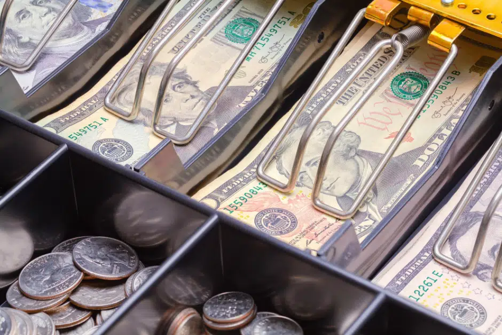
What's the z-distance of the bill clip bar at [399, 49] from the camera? 45.2 centimetres
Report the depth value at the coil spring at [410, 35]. 46.2 centimetres
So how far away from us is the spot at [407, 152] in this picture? 45.7 centimetres
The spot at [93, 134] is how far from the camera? 47.7 centimetres
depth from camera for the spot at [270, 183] 45.3 centimetres
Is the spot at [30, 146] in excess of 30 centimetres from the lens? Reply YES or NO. YES
